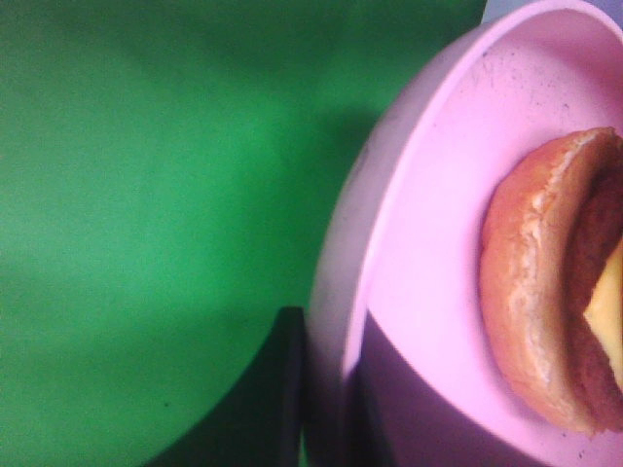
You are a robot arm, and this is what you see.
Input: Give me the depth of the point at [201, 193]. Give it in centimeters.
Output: About 19.1 cm.
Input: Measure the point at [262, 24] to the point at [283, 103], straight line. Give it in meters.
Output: My estimate is 0.032 m.
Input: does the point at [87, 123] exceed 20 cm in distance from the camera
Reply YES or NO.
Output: NO
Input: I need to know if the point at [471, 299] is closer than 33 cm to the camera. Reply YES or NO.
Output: YES
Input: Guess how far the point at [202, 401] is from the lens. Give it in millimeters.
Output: Depth: 203 mm.
